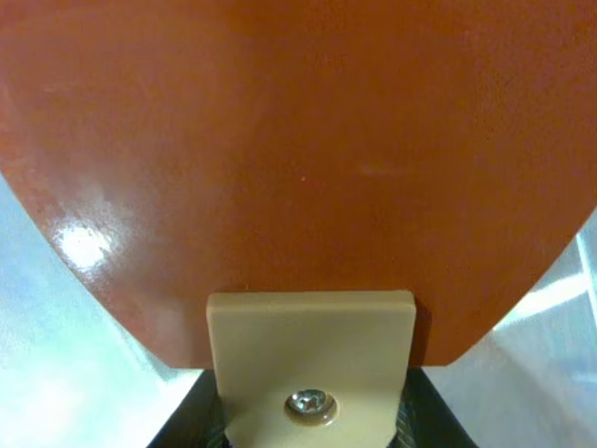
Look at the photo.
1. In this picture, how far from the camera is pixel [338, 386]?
Approximately 7.2 centimetres
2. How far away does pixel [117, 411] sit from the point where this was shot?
Approximately 21.7 centimetres
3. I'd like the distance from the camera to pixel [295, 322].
Approximately 6.5 centimetres
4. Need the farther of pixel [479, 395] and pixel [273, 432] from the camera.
Pixel [479, 395]
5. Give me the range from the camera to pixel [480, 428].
Approximately 22.7 centimetres
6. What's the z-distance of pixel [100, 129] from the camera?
Approximately 6.1 centimetres
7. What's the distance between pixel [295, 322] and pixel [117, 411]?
Approximately 19.4 centimetres
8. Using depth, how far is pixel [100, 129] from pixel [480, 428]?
Approximately 24.1 centimetres
